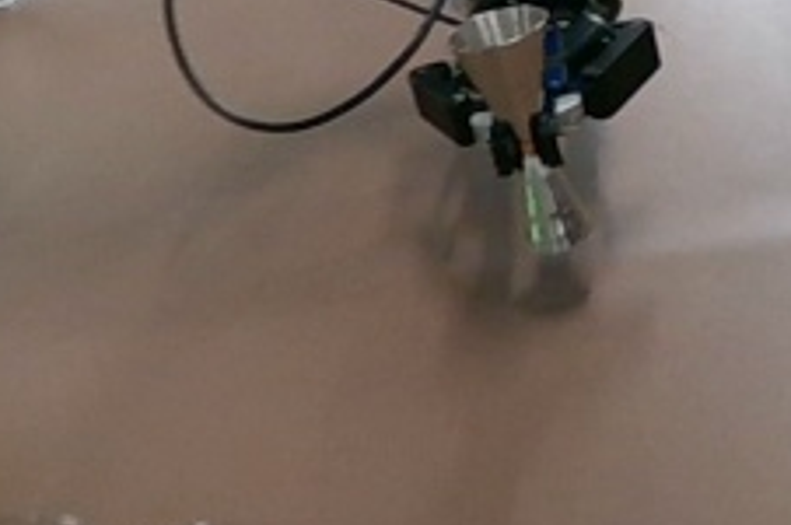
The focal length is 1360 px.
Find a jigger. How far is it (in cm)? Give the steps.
Location: (498, 43)
Edges: (496, 8), (541, 252)
Size in pixels = √((541 − 496)² + (252 − 8)²) = 248 px
Actual size ≈ 13.2 cm
Depth = focal length × actual size / size in pixels = 1360 × 13.2 / 248 = 72.4 cm
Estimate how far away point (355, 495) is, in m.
0.61
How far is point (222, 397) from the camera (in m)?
0.71
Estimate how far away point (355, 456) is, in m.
0.64
